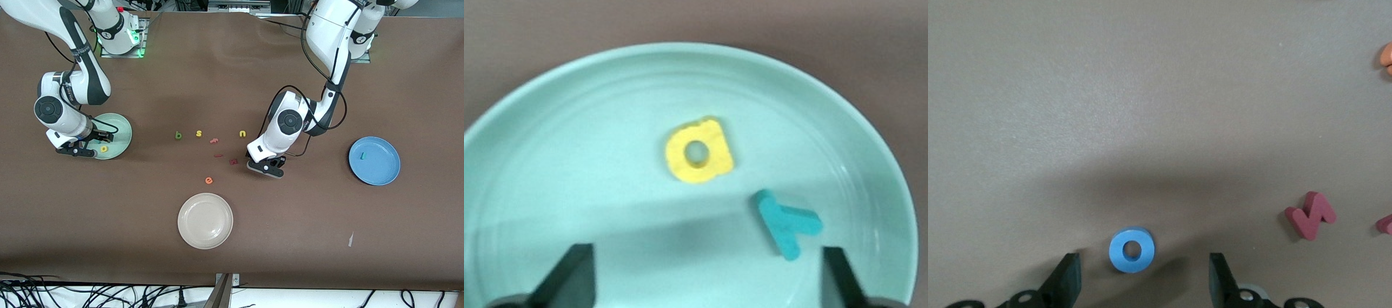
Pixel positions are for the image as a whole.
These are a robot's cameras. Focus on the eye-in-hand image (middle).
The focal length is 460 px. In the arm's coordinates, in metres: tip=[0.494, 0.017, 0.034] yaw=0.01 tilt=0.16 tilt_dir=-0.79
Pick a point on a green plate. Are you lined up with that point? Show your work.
Green plate: pixel (515, 166)
Spot straight below the gripper: (706, 216)
Offset right in the image: about -0.075 m
Offset up in the image: about 0.029 m
Image right, in the arm's axes = (cos(yaw), sin(yaw)) = (cos(0.01), sin(0.01)) = (1.000, 0.010)
Image up, in the arm's axes = (-sin(yaw), cos(yaw)) = (-0.010, 1.000)
Move = offset right * image right + offset up * image up = -0.075 * (1.000, 0.010) + 0.029 * (-0.010, 1.000) = (-0.075, 0.028) m
Goal = tip + move = (0.494, 0.017) + (-0.075, 0.028) = (0.419, 0.045) m
Distance to move = sqrt((-0.075)^2 + 0.028^2) = 0.080 m
Lined up (within 0.02 m)? 0.080 >= 0.02, so no
